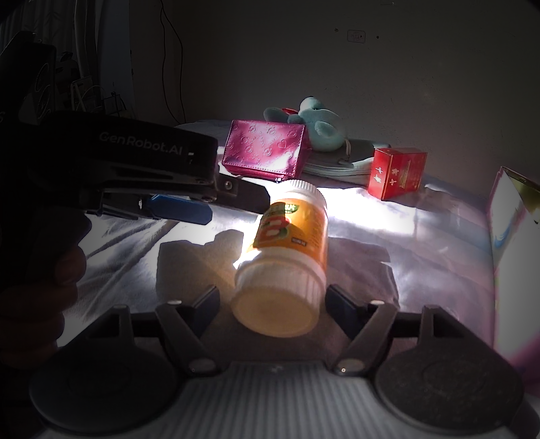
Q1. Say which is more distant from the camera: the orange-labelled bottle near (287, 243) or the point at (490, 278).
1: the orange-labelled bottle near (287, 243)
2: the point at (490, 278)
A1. 2: the point at (490, 278)

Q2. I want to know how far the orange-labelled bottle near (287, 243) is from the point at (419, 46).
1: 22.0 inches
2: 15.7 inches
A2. 2: 15.7 inches

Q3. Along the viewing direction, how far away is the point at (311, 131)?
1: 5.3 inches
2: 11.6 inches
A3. 2: 11.6 inches

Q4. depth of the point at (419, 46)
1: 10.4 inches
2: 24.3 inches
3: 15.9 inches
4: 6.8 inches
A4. 1: 10.4 inches

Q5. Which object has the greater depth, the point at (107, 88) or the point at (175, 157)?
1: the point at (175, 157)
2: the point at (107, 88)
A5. 2: the point at (107, 88)

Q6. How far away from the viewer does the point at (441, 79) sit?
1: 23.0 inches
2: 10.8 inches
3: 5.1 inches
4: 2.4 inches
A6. 2: 10.8 inches

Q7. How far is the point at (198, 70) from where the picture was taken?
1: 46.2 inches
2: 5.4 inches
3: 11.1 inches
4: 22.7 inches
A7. 4: 22.7 inches

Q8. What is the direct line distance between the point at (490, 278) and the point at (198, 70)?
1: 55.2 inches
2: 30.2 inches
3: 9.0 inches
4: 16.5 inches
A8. 2: 30.2 inches

